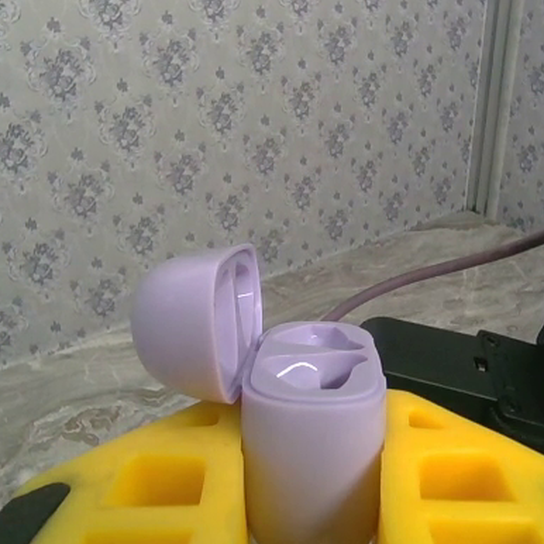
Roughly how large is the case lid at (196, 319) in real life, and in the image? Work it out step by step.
Physical span ≈ 2.0 cm
Edge pixels: (196, 254), (196, 398)
Span in pixels = 398 - 254 = 144 px
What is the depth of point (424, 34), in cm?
81.5
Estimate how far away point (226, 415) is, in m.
0.079
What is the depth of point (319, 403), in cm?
6.8
